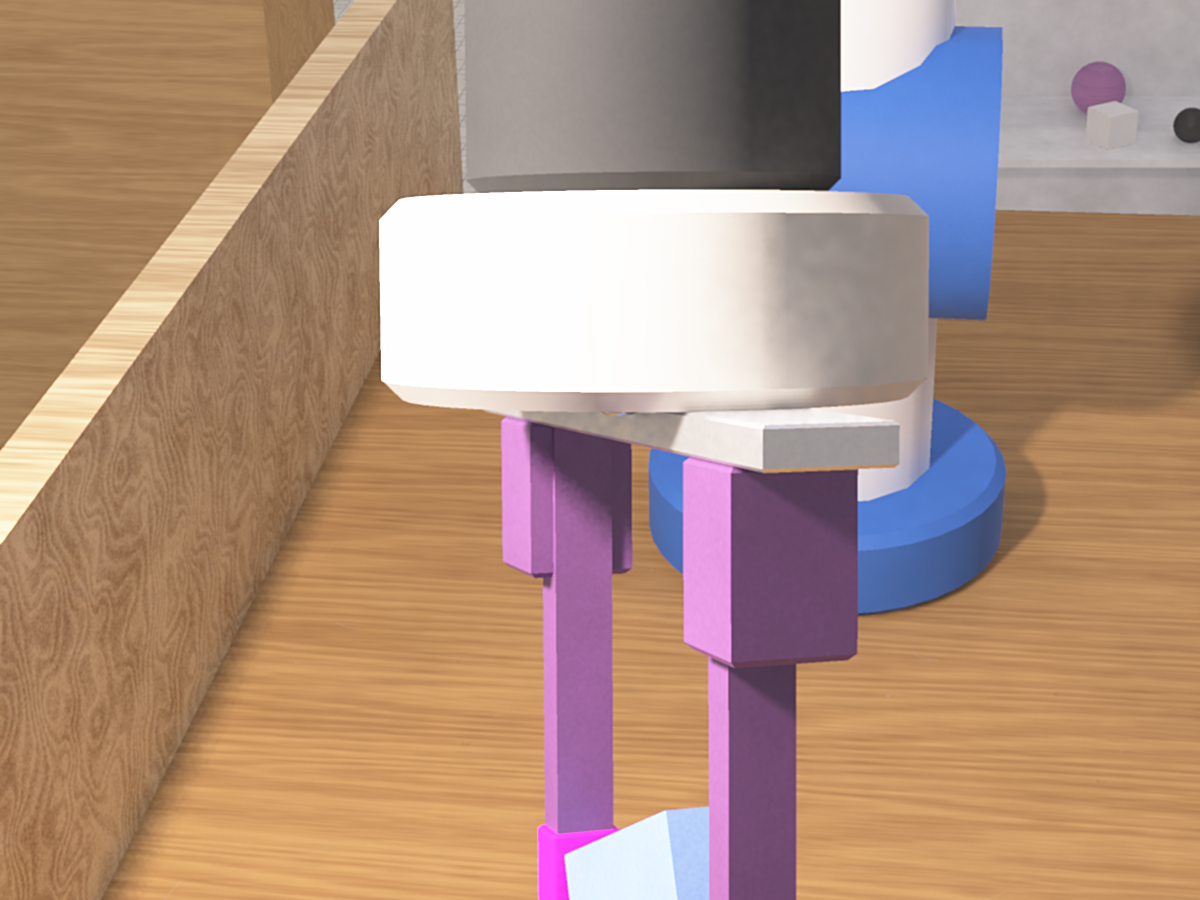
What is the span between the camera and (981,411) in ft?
3.19

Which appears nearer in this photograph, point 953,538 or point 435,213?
point 435,213

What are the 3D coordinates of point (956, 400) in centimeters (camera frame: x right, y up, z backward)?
(15.9, 2.2, -98.2)

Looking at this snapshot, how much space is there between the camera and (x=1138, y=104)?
277.0 centimetres

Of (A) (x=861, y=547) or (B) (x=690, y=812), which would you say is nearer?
(B) (x=690, y=812)

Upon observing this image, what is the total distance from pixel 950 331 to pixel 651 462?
237mm

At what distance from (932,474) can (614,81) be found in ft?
1.84

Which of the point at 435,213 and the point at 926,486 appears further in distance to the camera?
the point at 926,486

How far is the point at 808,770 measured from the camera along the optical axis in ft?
2.43

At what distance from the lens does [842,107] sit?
762mm

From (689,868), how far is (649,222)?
98mm

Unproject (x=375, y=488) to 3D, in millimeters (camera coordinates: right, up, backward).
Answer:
(-94, -16, -922)

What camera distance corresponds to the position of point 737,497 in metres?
0.29

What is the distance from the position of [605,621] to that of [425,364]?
80 mm

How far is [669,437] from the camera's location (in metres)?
0.31

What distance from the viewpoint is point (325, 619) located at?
0.83 metres

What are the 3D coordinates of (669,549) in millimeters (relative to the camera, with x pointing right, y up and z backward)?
(27, -39, -853)

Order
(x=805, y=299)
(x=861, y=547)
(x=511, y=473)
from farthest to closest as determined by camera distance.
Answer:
(x=861, y=547) > (x=511, y=473) > (x=805, y=299)

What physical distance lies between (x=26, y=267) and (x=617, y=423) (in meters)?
1.78

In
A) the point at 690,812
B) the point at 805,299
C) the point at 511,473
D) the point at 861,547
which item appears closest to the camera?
the point at 805,299

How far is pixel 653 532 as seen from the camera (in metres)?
0.87

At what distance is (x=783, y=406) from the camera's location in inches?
11.97

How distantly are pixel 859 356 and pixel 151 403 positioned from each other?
1.474 feet
